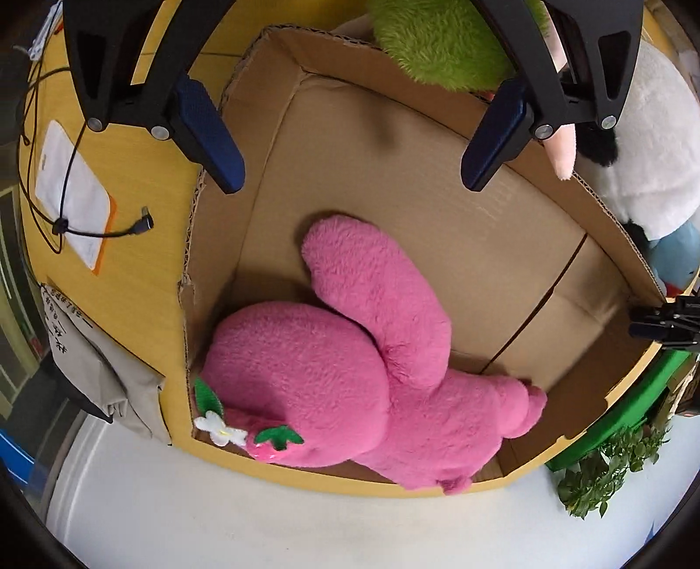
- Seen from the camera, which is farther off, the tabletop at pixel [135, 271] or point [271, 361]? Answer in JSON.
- {"estimate": "tabletop at pixel [135, 271]"}
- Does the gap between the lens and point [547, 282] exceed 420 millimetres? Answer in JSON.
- {"estimate": false}
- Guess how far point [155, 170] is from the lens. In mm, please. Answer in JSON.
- {"estimate_mm": 168}
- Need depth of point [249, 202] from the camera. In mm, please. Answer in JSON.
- {"estimate_mm": 169}
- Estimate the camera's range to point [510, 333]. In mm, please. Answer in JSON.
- {"estimate_mm": 233}
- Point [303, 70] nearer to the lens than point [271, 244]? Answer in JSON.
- {"estimate": true}
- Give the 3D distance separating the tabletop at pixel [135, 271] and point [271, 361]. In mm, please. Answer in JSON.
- {"estimate_mm": 202}
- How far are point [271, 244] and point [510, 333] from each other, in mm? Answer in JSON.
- {"estimate_mm": 238}
